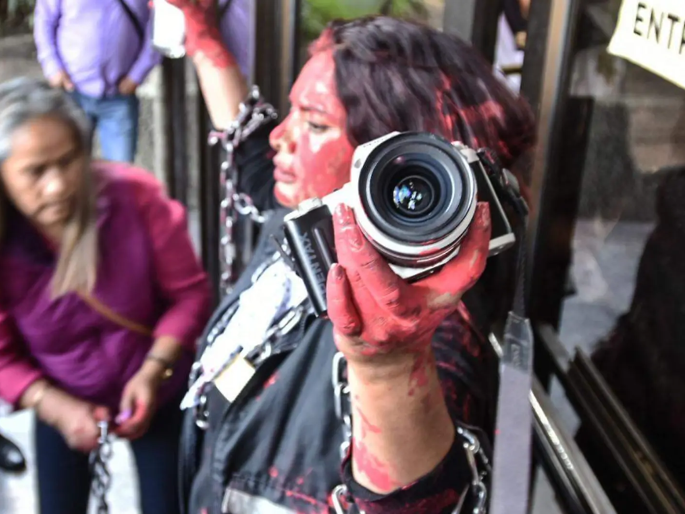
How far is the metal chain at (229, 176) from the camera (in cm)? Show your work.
Edges: (251, 88), (227, 292)
True size: about 37.0 cm
Size in pixels = sqrt((251 - 227)^2 + (292 - 88)^2) = 205 px
Focal length: about 680 px
Depth = focal length * true size / size in pixels = 680 * 37.0 / 205 = 122.7 cm
